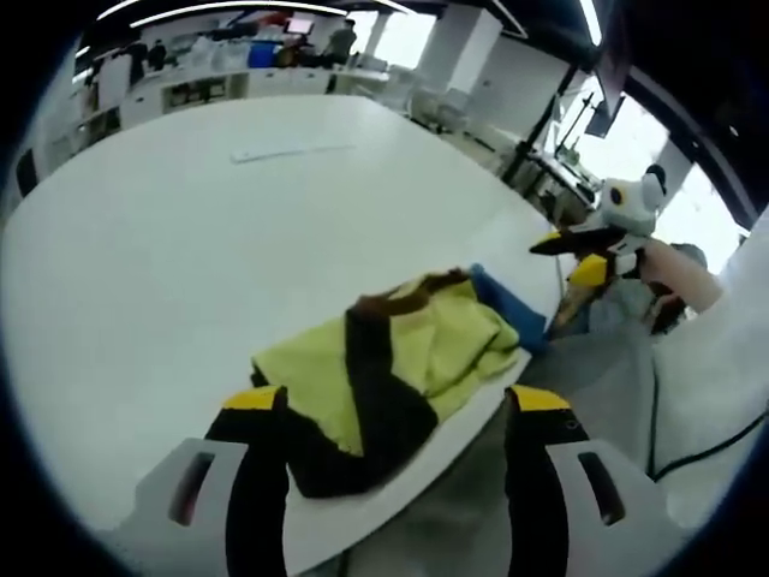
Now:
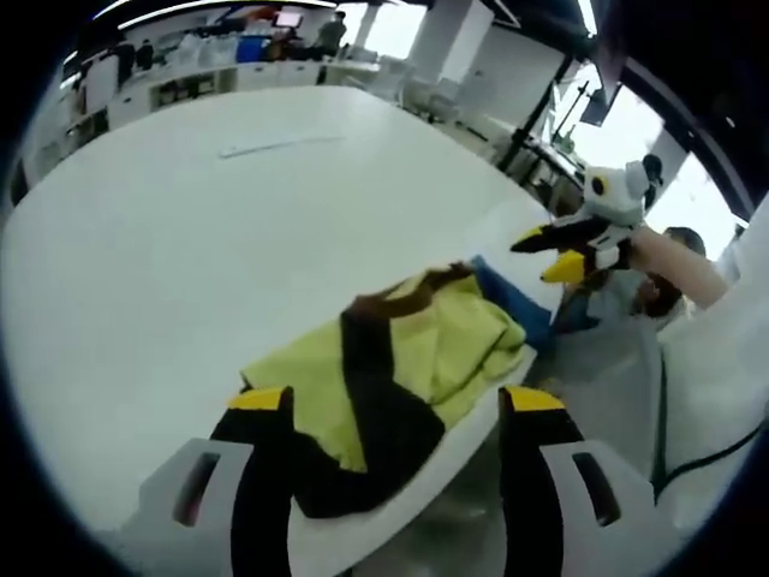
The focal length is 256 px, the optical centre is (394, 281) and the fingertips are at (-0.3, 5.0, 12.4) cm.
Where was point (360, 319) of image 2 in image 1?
[364, 317]
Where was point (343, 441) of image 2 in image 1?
[342, 426]
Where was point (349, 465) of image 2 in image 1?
[347, 448]
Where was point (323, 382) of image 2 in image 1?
[326, 373]
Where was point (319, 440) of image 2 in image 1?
[319, 424]
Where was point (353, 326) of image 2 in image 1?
[357, 323]
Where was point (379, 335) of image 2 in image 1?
[380, 331]
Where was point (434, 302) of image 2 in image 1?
[431, 303]
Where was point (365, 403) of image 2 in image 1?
[365, 392]
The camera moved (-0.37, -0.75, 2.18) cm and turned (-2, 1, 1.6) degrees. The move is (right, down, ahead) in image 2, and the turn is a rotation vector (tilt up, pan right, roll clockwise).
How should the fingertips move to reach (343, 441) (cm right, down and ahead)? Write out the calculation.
Same point in image 1: (342, 426)
Lens distortion: too large to triangulate
Estimated depth: about 15.8 cm
Right of the camera: about -3.8 cm
Down from the camera: about 11.7 cm
From the fingertips = (right, down, depth) - fingertips = (-3.8, 11.7, 15.8) - (-0.3, 5.0, 12.4) = (-3.5, 6.7, 3.4) cm
Is that point where the fingertips would close? no
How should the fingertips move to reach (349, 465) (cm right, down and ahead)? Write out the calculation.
Same point in image 1: (347, 448)
Lens distortion: too large to triangulate
Estimated depth: about 14.8 cm
Right of the camera: about -3.3 cm
Down from the camera: about 13.4 cm
From the fingertips = (right, down, depth) - fingertips = (-3.3, 13.4, 14.8) - (-0.3, 5.0, 12.4) = (-3.0, 8.4, 2.4) cm
Is that point where the fingertips would close? no
